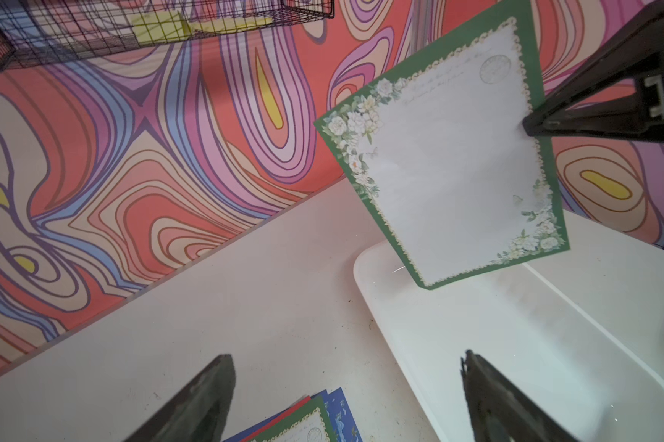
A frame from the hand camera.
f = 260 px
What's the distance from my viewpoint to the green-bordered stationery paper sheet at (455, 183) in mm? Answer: 248
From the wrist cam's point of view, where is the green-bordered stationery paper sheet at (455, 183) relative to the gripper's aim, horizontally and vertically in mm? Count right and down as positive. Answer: +106, -10
